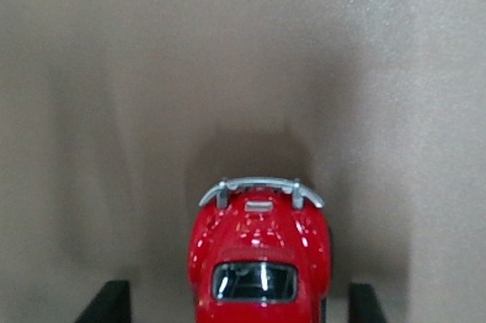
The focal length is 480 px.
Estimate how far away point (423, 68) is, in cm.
14.9
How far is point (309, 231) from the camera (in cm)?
13.9
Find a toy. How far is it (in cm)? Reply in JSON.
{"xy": [260, 267], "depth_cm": 12.5}
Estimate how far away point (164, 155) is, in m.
0.158
